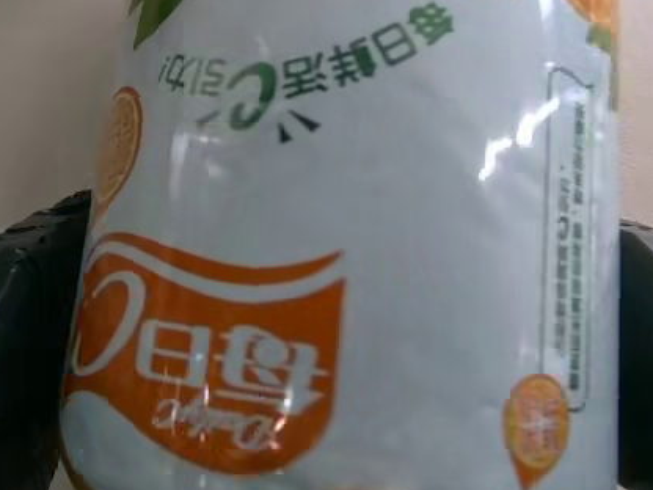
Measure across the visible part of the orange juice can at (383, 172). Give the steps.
True span ≈ 5.5 cm
Opposite edges: (98, 172), (616, 172)
Apparent span = 616 − 98 = 518 px
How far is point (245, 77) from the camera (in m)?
0.060
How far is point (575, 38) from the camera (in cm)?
6.2
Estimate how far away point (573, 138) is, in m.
0.060
